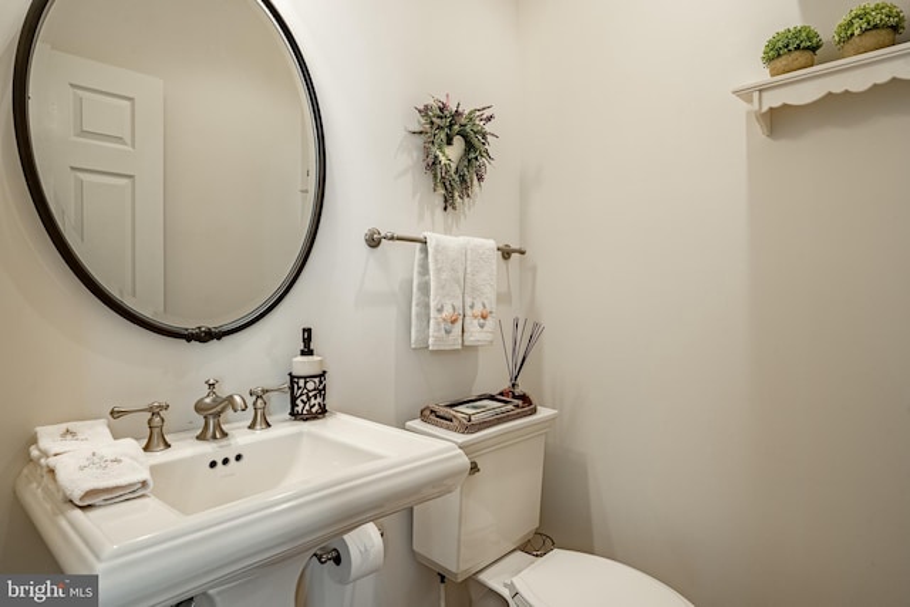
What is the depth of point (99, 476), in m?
0.729
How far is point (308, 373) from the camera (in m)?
1.192
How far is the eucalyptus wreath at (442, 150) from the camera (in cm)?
158.1
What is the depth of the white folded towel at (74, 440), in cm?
87.7
